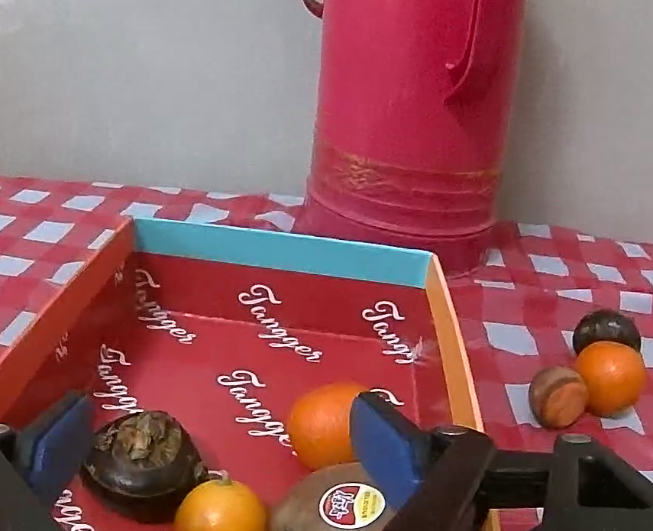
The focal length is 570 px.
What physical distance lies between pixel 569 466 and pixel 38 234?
15.85 inches

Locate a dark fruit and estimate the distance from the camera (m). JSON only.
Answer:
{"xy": [605, 329], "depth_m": 0.299}

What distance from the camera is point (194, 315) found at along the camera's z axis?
32.1 centimetres

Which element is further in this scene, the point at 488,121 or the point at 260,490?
the point at 488,121

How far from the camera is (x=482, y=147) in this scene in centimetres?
36.8

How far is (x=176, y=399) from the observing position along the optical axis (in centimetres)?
25.8

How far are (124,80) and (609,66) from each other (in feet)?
1.533

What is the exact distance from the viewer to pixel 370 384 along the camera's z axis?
11.33 inches

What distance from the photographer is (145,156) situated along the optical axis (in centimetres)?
53.6

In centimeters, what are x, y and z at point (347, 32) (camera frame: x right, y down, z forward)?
(1.8, -15.2, 35.4)

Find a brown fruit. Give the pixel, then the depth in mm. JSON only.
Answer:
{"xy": [557, 398], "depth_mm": 261}

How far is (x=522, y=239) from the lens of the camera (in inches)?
18.78

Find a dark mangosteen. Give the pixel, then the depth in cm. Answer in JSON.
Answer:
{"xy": [144, 462], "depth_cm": 18.8}

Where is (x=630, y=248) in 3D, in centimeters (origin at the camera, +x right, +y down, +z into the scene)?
(29.6, -1.6, 49.6)

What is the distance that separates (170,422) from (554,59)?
1.495 ft

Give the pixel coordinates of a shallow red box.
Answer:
[464, 348]

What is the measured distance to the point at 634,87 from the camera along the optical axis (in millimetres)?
477

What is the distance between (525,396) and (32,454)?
0.863ft

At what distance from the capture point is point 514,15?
32.3 centimetres

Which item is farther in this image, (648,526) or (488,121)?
(488,121)

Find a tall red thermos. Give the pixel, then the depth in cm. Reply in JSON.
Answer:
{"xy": [411, 27], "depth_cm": 32.7}

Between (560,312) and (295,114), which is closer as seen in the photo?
(560,312)

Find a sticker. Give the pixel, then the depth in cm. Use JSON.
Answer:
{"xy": [338, 512], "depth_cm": 16.1}
